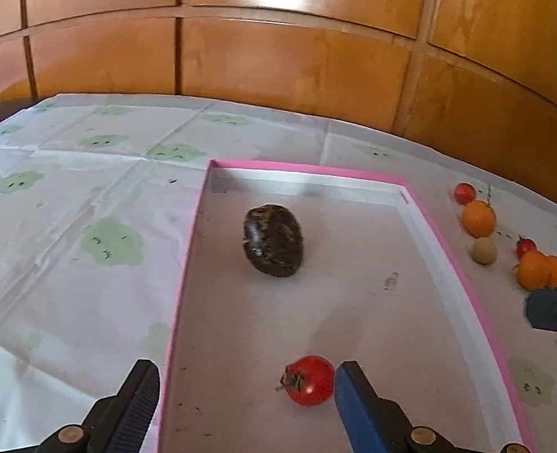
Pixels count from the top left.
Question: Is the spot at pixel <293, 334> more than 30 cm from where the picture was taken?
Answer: No

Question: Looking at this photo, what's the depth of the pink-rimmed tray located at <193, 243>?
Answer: Somewhere near 21.9 cm.

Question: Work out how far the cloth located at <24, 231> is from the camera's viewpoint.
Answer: 23.9 cm, roughly.

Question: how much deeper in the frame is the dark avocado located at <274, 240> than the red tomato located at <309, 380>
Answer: 6.8 cm, approximately.

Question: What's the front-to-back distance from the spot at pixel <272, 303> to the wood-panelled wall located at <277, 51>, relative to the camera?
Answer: About 28.6 cm further away.

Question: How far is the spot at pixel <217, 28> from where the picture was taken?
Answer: It's roughly 48.8 cm from the lens.

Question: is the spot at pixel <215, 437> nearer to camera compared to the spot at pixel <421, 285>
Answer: Yes

